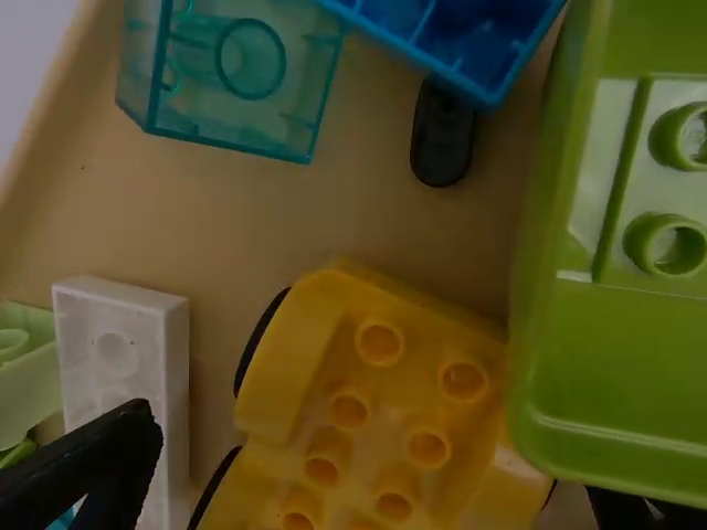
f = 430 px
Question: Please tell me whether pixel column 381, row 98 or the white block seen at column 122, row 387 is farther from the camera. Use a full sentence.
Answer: Between the white block seen at column 122, row 387 and pixel column 381, row 98, the one that lies farther from the camera is the white block seen at column 122, row 387.

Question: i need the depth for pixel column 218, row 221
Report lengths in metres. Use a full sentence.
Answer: Pixel column 218, row 221 lies at roughly 0.104 m from the camera.

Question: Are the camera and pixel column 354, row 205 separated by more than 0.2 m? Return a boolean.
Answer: false

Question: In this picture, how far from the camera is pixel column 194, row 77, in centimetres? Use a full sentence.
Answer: The camera sees pixel column 194, row 77 at a depth of 7.6 cm.

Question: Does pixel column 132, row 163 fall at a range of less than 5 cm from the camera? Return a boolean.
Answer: false

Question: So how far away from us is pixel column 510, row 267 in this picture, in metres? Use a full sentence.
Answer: Pixel column 510, row 267 sits 0.092 m from the camera.

